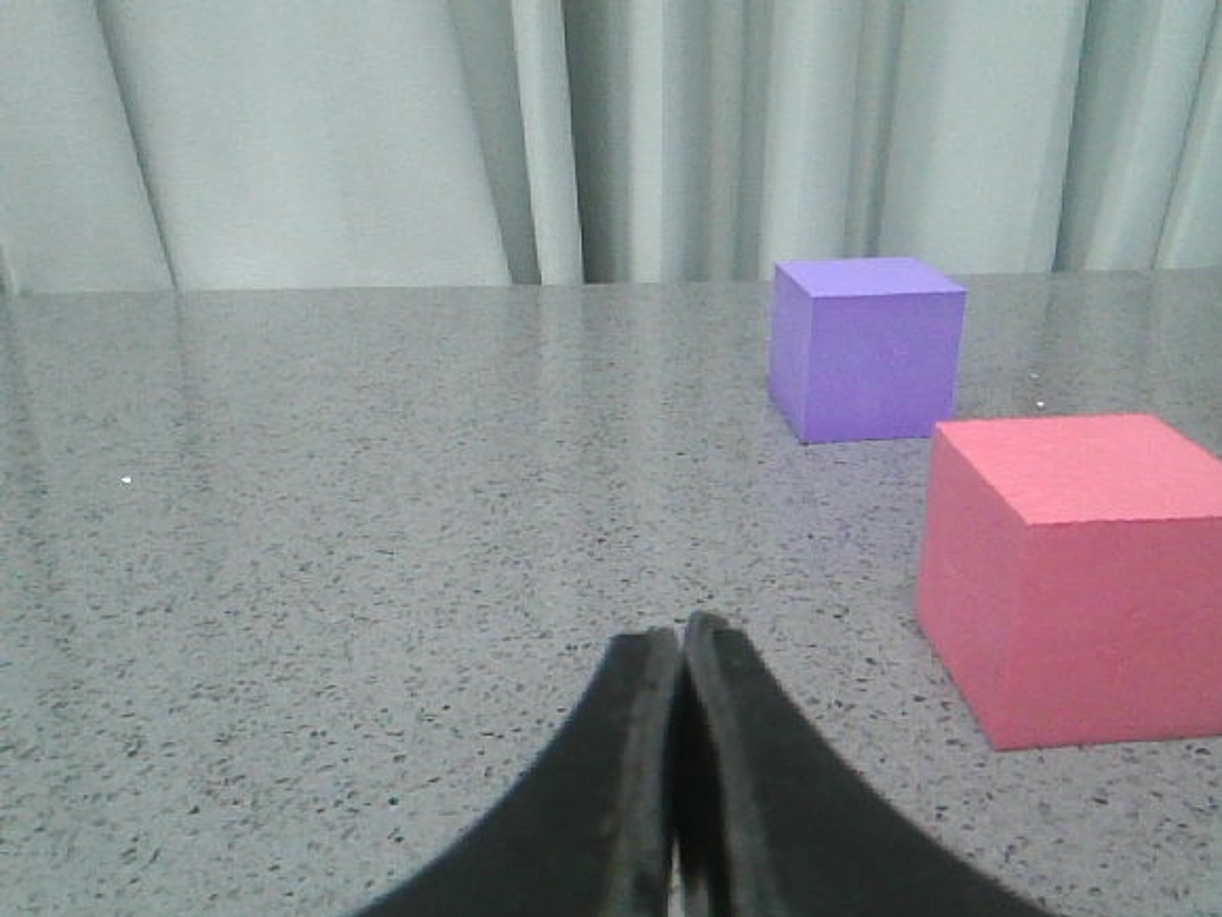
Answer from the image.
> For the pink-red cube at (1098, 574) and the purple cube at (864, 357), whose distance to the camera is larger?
The purple cube
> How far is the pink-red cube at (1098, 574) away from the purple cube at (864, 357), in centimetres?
Approx. 18.5 centimetres
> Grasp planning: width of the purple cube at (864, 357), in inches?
Approx. 3.1 inches
